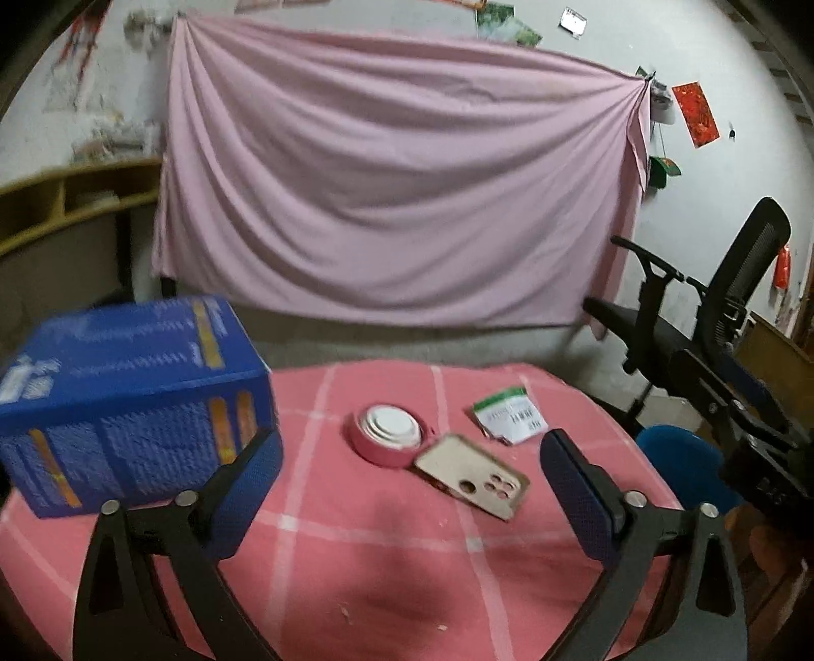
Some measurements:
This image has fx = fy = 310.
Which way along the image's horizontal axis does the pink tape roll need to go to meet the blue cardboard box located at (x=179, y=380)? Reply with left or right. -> left
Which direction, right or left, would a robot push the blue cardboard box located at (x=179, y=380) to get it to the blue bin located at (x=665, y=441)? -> right
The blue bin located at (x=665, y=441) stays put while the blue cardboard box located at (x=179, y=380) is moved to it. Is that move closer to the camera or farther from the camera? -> farther
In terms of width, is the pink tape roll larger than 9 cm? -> no
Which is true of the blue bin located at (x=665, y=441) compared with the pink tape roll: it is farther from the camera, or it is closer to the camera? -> farther
